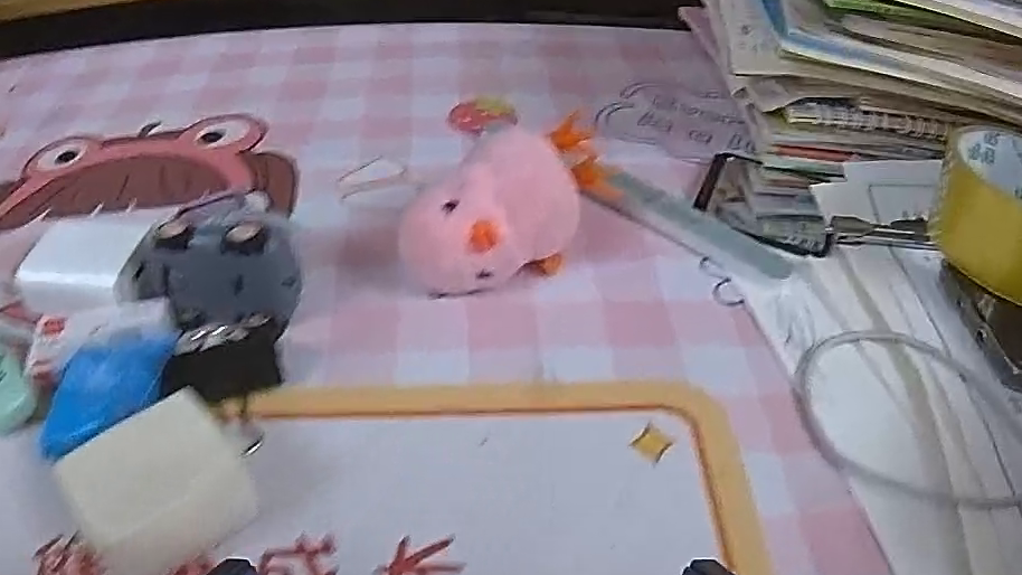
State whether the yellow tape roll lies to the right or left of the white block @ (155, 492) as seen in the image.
right
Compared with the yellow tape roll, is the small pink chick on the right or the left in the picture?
left
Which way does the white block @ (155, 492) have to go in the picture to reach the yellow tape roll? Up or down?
up
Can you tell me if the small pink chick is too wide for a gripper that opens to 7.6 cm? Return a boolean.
false
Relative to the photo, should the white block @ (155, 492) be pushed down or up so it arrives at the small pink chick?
up
